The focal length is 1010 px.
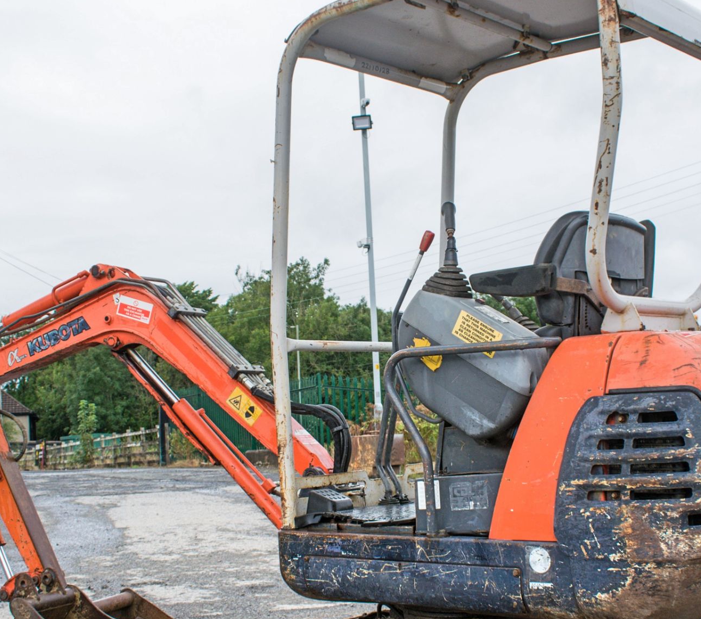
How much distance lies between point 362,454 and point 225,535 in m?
2.04

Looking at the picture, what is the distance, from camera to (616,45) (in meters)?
3.37

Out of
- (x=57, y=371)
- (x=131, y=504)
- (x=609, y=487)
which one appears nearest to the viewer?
(x=609, y=487)

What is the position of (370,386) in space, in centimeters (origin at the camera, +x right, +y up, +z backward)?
(38, -147, -1915)

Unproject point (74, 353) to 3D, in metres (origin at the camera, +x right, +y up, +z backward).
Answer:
(-1.47, -0.24, -5.39)

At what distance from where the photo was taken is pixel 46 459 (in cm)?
3741

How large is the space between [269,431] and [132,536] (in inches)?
267

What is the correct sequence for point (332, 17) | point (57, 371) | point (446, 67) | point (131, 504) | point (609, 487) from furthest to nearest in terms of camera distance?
point (57, 371), point (131, 504), point (446, 67), point (332, 17), point (609, 487)

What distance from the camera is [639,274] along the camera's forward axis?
4142 millimetres

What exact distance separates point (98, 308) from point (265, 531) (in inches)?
243

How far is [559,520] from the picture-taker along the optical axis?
3.42 metres

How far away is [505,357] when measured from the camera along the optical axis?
3762 millimetres

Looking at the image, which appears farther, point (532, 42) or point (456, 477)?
point (532, 42)

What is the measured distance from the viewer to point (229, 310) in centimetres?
6104

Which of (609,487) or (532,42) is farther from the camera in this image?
(532,42)

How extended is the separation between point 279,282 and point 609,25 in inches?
66.5

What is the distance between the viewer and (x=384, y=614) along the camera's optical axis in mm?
4357

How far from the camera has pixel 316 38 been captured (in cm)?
458

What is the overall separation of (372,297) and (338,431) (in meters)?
12.9

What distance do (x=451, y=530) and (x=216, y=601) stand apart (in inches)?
156

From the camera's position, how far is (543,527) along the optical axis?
3478 millimetres

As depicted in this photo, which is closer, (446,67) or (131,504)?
(446,67)

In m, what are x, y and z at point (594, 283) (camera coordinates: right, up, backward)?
(0.85, 0.09, -3.48)
